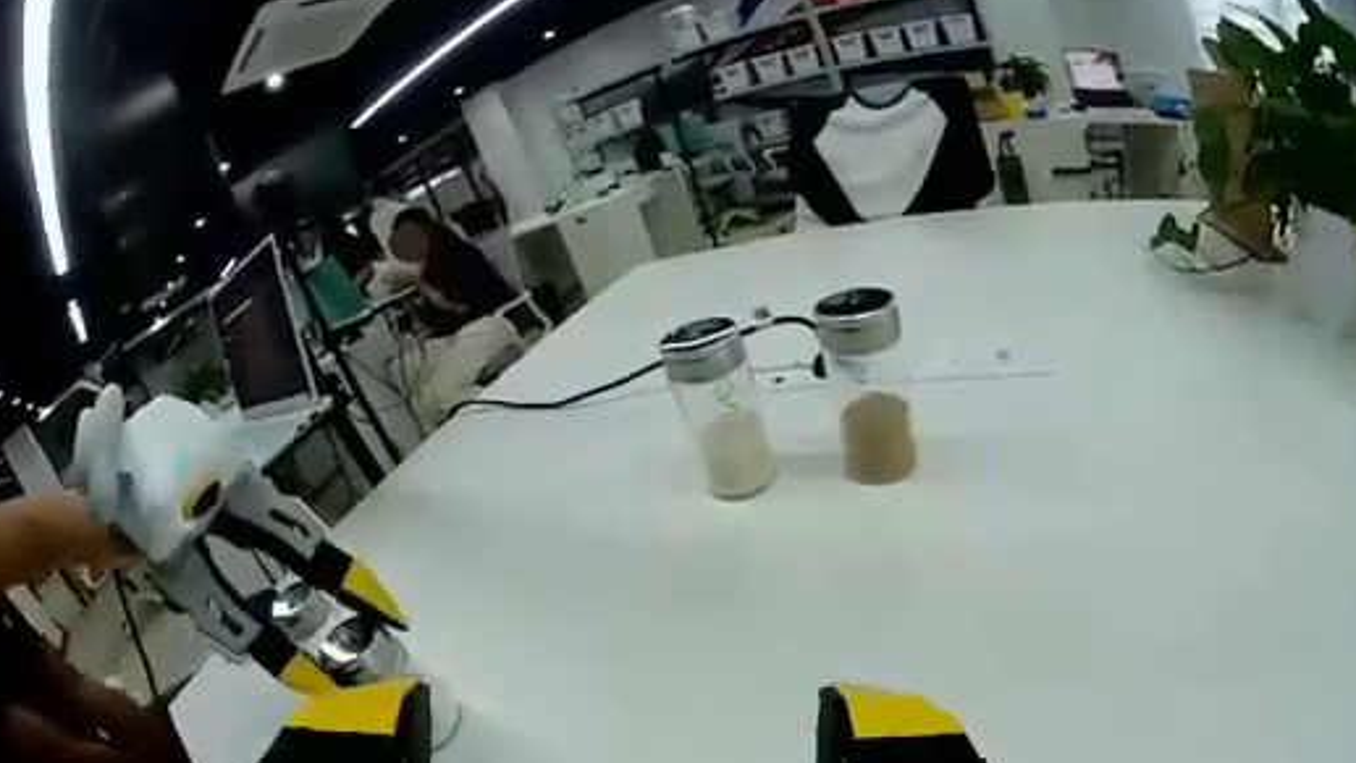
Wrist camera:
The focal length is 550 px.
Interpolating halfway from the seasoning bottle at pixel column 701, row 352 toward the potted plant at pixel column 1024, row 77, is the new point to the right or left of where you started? Right.
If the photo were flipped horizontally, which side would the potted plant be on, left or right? Left.
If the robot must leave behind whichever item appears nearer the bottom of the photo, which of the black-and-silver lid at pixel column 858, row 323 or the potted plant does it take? The potted plant.
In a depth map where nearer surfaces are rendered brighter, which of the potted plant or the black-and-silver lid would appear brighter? The black-and-silver lid.
